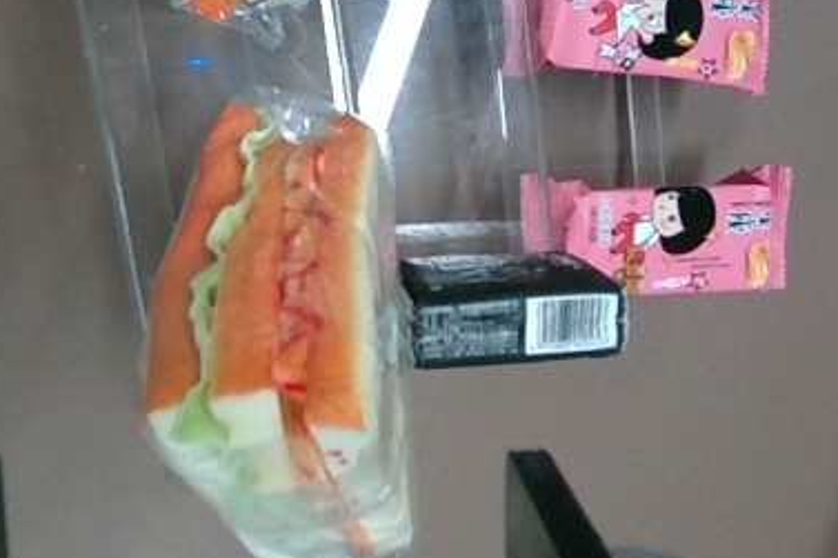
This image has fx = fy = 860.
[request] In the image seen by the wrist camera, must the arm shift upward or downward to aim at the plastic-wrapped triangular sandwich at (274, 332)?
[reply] up
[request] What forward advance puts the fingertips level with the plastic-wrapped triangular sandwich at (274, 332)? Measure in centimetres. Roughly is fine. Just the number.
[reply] 2
